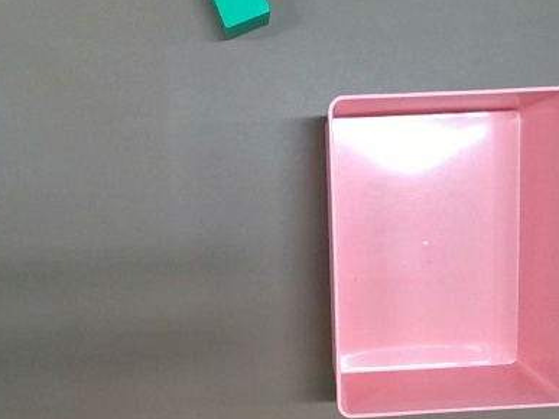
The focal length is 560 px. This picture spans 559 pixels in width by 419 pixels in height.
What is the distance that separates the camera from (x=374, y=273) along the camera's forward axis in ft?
2.140

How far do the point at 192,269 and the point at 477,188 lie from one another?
341 mm

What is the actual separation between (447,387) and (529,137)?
293 mm

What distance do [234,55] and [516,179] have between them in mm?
350

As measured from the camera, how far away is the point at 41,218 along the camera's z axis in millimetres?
637

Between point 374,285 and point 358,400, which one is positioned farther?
point 374,285

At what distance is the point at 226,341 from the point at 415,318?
0.225 m

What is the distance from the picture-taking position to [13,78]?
626mm

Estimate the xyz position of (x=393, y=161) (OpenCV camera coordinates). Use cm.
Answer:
(12.9, -5.4, 64.4)

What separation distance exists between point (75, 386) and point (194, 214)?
0.254 meters

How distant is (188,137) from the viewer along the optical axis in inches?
25.06

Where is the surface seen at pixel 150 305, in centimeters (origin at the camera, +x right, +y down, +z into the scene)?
(-15.1, 11.3, 64.8)

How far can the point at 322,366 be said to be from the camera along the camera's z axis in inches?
25.94

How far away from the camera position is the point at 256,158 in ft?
2.102

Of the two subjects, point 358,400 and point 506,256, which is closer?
point 358,400

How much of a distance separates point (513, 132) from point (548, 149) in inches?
2.15

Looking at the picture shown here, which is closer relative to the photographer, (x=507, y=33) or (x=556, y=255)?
(x=556, y=255)

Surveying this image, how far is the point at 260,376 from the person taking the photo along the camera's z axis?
65.7cm

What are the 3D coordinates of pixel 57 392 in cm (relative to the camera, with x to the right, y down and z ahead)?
(-26.8, 22.0, 65.1)

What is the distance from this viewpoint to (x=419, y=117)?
2.105ft

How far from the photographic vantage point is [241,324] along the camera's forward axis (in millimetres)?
653
